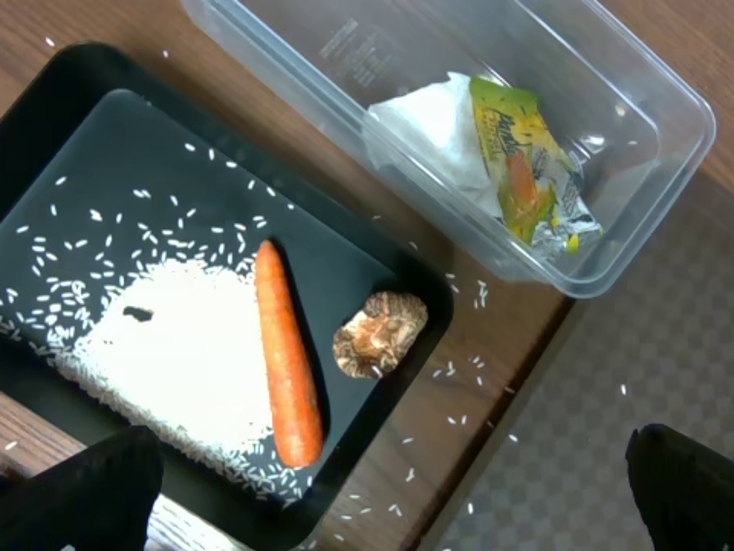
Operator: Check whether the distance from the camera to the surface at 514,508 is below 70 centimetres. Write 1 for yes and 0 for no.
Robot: 1
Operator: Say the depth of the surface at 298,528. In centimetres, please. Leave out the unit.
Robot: 31.2
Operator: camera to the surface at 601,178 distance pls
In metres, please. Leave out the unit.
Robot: 0.327
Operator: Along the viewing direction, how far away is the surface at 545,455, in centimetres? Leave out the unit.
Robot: 32.7
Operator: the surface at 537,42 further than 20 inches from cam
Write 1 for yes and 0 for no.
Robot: 0
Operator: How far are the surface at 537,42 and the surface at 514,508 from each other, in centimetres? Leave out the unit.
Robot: 30.0
